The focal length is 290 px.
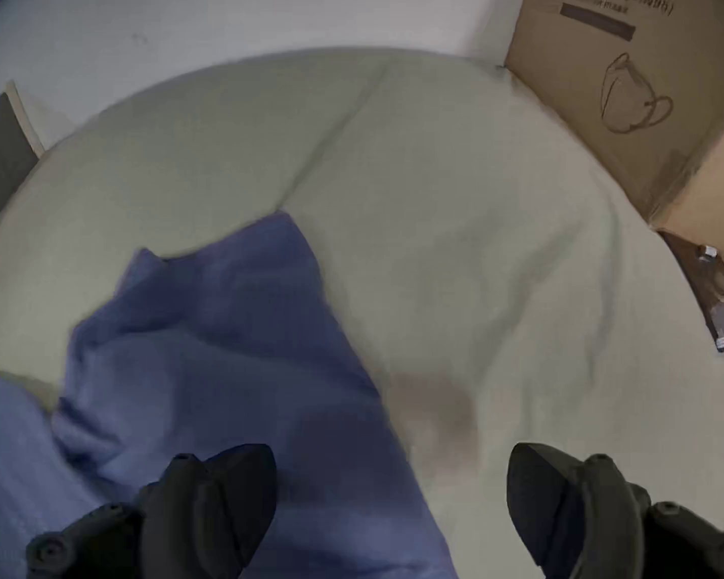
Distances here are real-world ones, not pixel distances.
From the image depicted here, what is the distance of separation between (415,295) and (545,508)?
0.12 metres

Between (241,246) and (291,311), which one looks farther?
(241,246)

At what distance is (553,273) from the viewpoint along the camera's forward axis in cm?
16.8

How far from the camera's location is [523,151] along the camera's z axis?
10.15 inches

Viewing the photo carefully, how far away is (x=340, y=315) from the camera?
0.15 meters

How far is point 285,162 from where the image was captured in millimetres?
228

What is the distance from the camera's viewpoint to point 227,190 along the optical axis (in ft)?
0.69

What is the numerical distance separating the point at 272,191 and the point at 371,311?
0.411 ft

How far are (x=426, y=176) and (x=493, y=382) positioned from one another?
0.17 metres

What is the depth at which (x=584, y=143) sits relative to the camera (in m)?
0.31

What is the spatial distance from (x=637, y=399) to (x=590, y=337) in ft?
0.19

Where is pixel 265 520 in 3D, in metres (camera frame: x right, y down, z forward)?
(-0.038, 0.082, 0.078)

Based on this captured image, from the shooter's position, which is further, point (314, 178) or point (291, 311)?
point (314, 178)

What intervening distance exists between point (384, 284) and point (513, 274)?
0.08 metres

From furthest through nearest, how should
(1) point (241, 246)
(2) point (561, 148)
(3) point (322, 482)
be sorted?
(2) point (561, 148) > (1) point (241, 246) > (3) point (322, 482)

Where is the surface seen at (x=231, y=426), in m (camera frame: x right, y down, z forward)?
(-0.061, 0.060, 0.114)

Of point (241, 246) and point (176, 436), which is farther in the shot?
point (241, 246)

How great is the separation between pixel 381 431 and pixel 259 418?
0.06m

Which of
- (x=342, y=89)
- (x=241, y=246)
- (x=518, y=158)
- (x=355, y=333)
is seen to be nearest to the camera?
(x=355, y=333)

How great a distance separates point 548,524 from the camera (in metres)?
0.05

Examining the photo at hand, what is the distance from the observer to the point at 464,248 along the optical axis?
17.6 centimetres

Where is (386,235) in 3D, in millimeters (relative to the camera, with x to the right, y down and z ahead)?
(15, -34, 180)

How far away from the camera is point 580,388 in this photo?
0.13 meters
